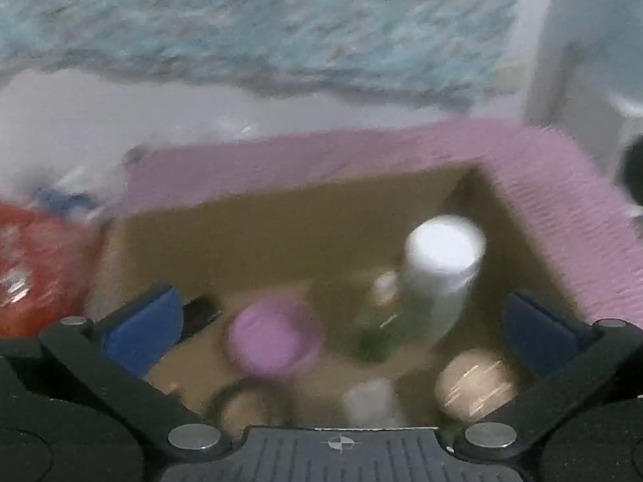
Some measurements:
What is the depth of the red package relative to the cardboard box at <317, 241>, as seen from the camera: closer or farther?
Farther

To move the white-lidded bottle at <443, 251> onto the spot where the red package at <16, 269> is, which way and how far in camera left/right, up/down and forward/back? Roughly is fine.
Left: 59 cm, down: 10 cm, forward: 34 cm

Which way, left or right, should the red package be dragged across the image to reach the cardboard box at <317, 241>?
Right

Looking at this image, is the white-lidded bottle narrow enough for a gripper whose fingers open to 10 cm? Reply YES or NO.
YES

